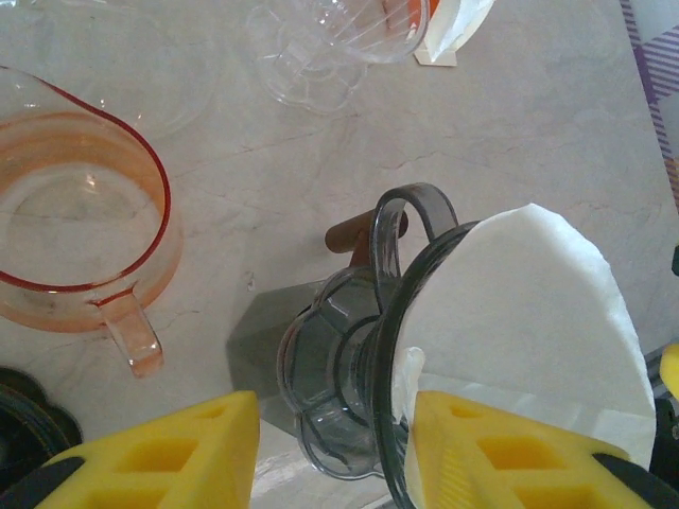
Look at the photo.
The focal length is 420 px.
**Question:** How much distance separates the camera from the surface at 241,109 (centimeters)? Return JSON.
**Answer:** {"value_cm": 28.7}

**Question:** How far away from the viewer does the surface at 470,97 sit (centimeters)? Return JSON.
**Answer:** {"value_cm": 39.8}

**Question:** For this image, determine the depth of the surface at 240,360. Give it in centimeters. Return JSON.
**Answer:** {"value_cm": 26.0}

**Question:** How long would a straight line from the surface at 470,97 to the surface at 628,308 be (centimeters)? Return JSON.
**Answer:** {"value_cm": 29.8}

**Question:** How far does the surface at 380,483 lie from the point of view of this shot (centimeters)? Return JSON.
**Answer:** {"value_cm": 29.0}

**Question:** In this picture, how far from the camera is the surface at 354,423 (centimeters)? Return JSON.
**Answer:** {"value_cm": 17.9}

**Question:** How far apart, point to point, are the surface at 39,195 and the surface at 241,109 (centimeters)? Return JSON.
**Answer:** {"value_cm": 13.3}

**Question:** Given the surface at 628,308 and the surface at 39,195, return the one closer to the camera. Return JSON.
**Answer:** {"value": "surface at 39,195"}

